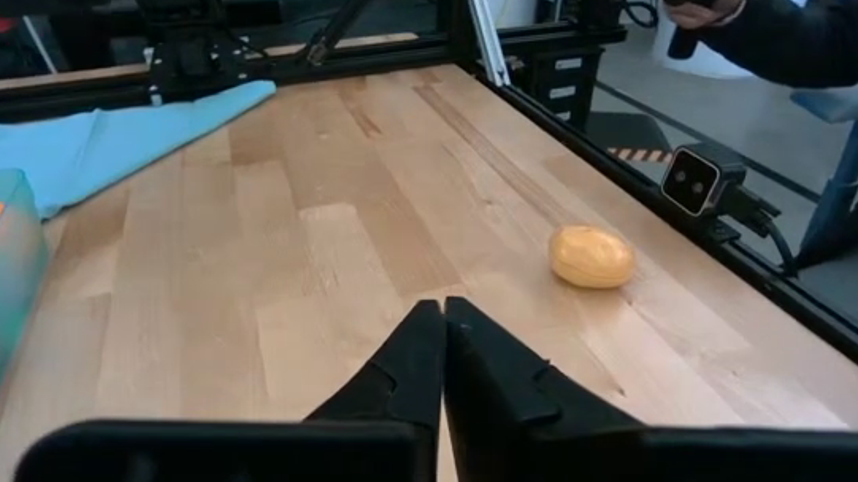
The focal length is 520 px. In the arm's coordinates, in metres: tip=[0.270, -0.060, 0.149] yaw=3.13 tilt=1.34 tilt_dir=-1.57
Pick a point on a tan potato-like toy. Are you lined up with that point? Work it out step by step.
Tan potato-like toy: at (592, 256)
Going straight down, the gripper lands: below the picture
Error right in the picture ≈ 0.114 m
Error up in the picture ≈ 0.192 m
Picture right, in the arm's axes = (cos(yaw), sin(yaw)) = (cos(3.13), sin(3.13)) = (-1.000, 0.012)
Picture up, in the arm's axes = (-sin(yaw), cos(yaw)) = (-0.012, -1.000)
Move = error right × picture right + error up × picture up = 0.114 × (-1.000, 0.012) + 0.192 × (-0.012, -1.000) = (-0.116, -0.191) m
Goal = tip + move = (0.270, -0.060) + (-0.116, -0.191) = (0.154, -0.251) m
Length of the move = √((-0.116)² + (-0.191)²) = 0.223 m
Lined up (within 0.02 m)? 0.223 ≥ 0.02, so no
